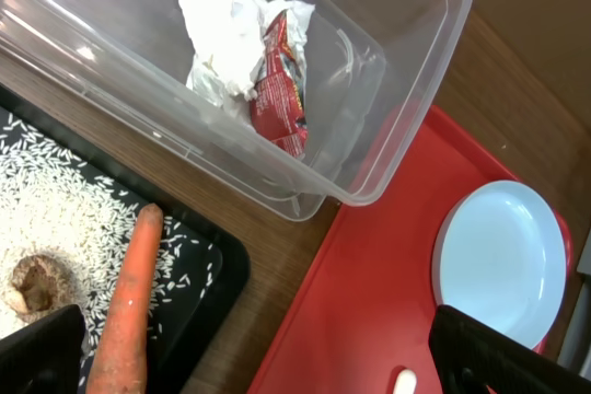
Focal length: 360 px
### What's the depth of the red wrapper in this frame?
Approx. 25.1 centimetres.

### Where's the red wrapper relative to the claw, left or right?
Right.

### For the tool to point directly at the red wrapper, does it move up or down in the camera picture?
Up.

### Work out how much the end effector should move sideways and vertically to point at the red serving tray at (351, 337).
Right by 8.3 centimetres, down by 18.4 centimetres.

